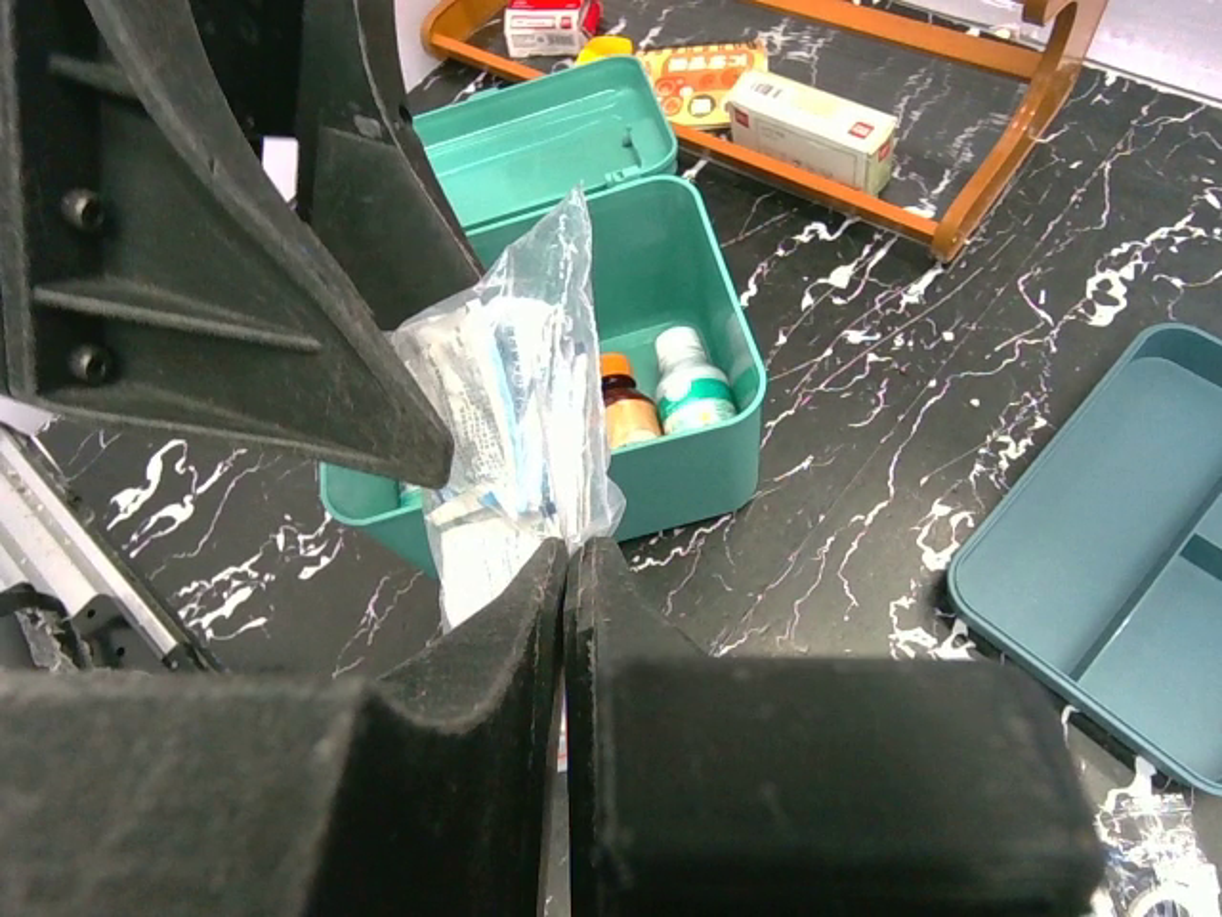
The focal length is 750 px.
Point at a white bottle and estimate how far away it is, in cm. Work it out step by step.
Location: (694, 390)
Edges: (660, 384), (720, 370)
Size in the image = √((720 − 660)² + (384 − 370)²) = 62 px
Real size ≈ 3.5 cm
Distance = focal length × real size / size in the image = 750 × 3.5 / 62 = 42.3 cm
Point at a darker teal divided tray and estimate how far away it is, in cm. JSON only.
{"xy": [1089, 577], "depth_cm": 39.3}
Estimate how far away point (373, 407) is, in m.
0.15
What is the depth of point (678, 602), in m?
0.43
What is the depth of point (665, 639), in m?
0.09
